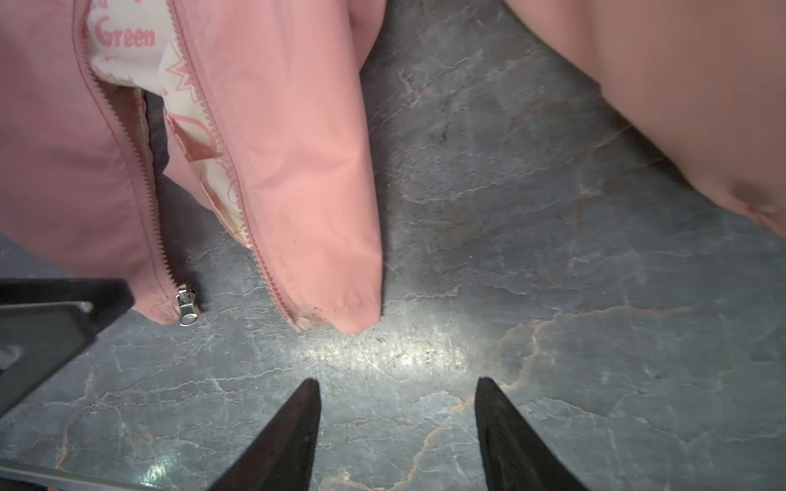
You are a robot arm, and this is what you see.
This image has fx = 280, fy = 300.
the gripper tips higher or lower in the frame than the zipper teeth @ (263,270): Lower.
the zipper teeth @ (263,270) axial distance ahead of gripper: 3.2 inches.
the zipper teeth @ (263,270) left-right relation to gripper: Left.
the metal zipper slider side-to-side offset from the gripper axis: Left: 6.0 inches.
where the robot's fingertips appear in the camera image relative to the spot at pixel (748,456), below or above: Above.
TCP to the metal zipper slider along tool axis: 4.1 inches.
